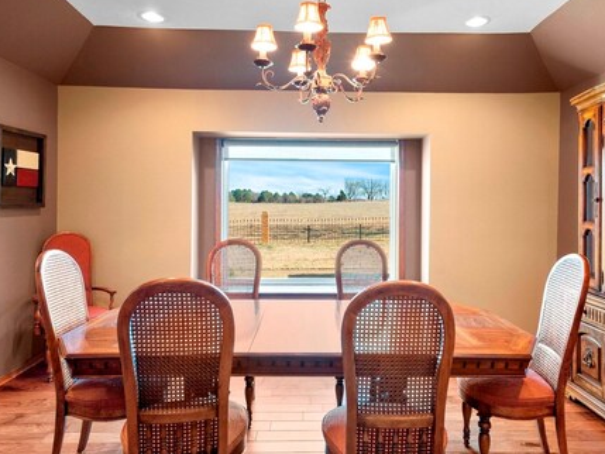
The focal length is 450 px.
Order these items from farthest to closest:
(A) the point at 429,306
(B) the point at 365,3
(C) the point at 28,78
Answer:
(C) the point at 28,78 → (B) the point at 365,3 → (A) the point at 429,306

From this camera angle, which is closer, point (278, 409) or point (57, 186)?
point (278, 409)

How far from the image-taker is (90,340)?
79.4 inches

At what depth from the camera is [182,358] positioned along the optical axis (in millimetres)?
1564

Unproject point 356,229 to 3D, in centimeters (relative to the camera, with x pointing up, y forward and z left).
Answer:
(-2, 440, -53)

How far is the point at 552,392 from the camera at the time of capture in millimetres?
2088

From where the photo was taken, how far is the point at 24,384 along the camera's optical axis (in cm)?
338

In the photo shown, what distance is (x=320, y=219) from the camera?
174 inches

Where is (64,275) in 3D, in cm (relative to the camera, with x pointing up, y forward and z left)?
(-24, 229, 118)

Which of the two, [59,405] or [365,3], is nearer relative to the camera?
[59,405]

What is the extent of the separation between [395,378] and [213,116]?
2.98 m

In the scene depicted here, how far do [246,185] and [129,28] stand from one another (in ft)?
5.43

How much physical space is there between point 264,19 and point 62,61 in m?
1.69

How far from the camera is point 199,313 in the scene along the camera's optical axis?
5.03ft

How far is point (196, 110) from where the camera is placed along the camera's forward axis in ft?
12.7

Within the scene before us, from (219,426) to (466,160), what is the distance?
310cm

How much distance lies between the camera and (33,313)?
3.70 meters

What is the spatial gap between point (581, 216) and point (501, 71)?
1384 mm

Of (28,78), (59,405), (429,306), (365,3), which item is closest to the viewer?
(429,306)

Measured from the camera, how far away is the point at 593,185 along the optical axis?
114 inches

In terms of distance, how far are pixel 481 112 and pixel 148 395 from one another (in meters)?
3.43

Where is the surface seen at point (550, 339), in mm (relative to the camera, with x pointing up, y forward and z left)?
(-555, 2193, -1233)
